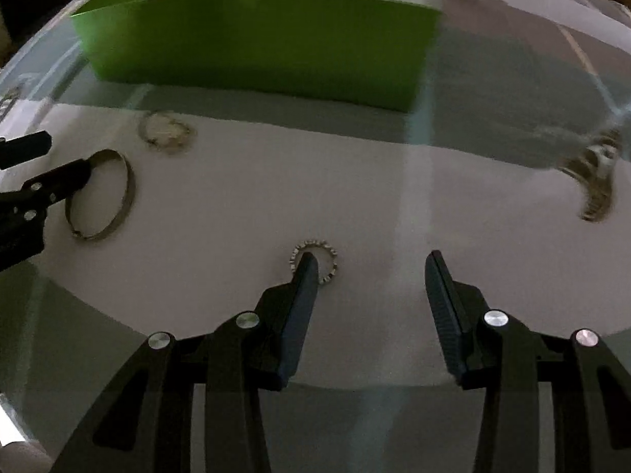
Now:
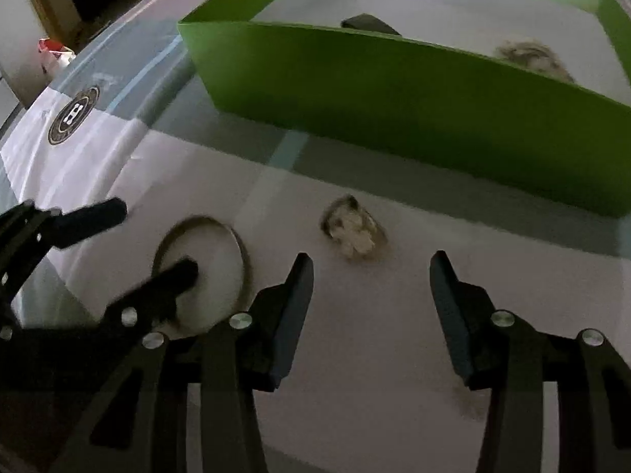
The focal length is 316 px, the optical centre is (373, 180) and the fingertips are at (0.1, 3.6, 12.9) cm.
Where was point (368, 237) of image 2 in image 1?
[169, 133]
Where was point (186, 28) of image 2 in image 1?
[75, 19]
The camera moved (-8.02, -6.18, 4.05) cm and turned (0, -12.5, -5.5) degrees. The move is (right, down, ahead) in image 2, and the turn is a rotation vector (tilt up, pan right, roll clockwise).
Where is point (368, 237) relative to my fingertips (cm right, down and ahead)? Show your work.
Same point in image 1: (169, 133)
Lens distortion: too large to triangulate
Estimated depth ~ 13.7 cm
Right of the camera = (x - centre x) * depth / focal length = (368 - 373) * 13.7 / 316 = -0.2 cm
Down from the camera = (y - centre y) * depth / focal length = (237 - 180) * 13.7 / 316 = 2.5 cm
Offset = (right, down, depth) - fingertips = (-0.2, 2.5, 13.7) - (0.1, 3.6, 12.9) = (-0.3, -1.1, 0.8) cm
Between the fingers? maybe
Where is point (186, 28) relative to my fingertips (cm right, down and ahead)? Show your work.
Same point in image 1: (75, 19)
Lens distortion: too large to triangulate
Estimated depth ~ 13.5 cm
Right of the camera ~ -10.2 cm
Down from the camera ~ -8.3 cm
Offset = (right, down, depth) - fingertips = (-10.2, -8.3, 13.5) - (0.1, 3.6, 12.9) = (-10.3, -11.9, 0.6) cm
Between the fingers? no
